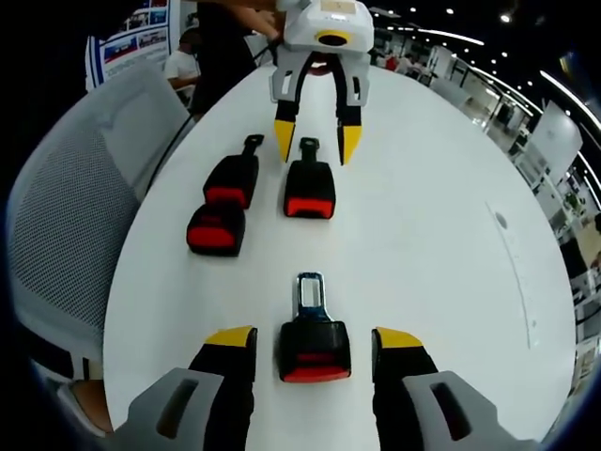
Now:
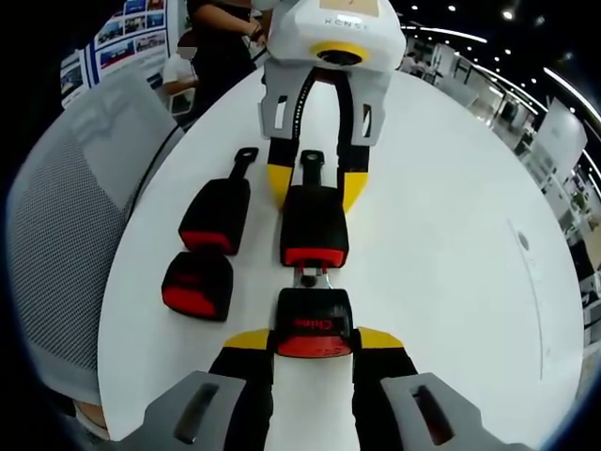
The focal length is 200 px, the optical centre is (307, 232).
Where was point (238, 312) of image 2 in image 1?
[248, 250]
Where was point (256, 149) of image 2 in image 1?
[262, 136]
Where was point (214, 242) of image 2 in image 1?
[232, 196]
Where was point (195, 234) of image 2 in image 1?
[218, 189]
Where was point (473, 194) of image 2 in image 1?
[451, 177]
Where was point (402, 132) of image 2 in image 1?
[388, 126]
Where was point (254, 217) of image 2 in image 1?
[262, 184]
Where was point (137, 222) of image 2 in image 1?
[158, 190]
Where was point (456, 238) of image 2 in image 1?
[431, 208]
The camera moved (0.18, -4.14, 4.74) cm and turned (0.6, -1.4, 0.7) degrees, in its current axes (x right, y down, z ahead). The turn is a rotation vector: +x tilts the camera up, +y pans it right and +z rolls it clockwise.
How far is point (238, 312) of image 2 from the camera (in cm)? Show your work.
Match in image 1: (248, 250)
Lens distortion: too large to triangulate
Estimated depth ≈ 13.9 cm
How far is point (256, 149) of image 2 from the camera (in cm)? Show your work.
Match in image 1: (262, 136)
Lens distortion: too large to triangulate
Estimated depth ≈ 24.4 cm
